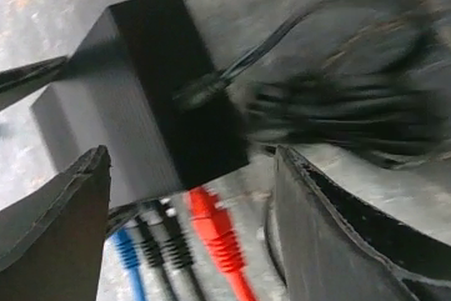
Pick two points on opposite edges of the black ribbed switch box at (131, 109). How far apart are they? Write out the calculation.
Actual size ≈ 6.4 cm
Opposite edges: (92, 27), (171, 192)
Size in the image = √((171 − 92)² + (192 − 27)²) = 183 px
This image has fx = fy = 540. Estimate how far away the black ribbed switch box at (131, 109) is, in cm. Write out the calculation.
Depth = focal length × actual size / size in the image = 540 × 6.4 / 183 = 18.9 cm
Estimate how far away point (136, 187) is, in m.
0.20
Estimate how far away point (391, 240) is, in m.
0.08
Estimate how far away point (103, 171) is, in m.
0.14
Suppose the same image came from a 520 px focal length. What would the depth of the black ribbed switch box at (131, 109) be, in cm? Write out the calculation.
Depth = focal length × actual size / size in the image = 520 × 6.4 / 183 = 18.2 cm
